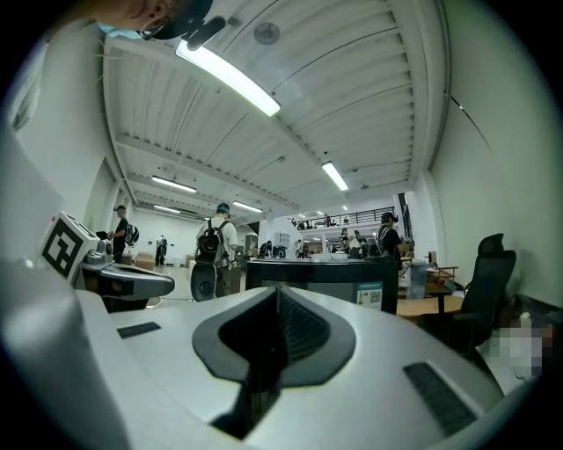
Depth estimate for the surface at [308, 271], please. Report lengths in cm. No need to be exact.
31 centimeters.
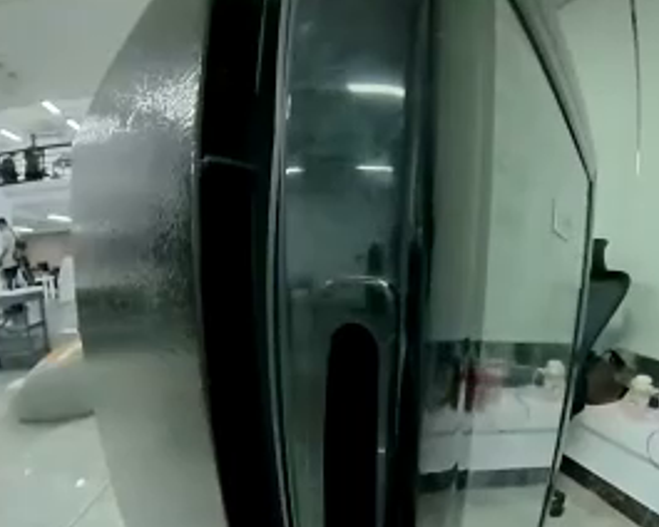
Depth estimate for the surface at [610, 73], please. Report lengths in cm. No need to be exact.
154 centimeters.
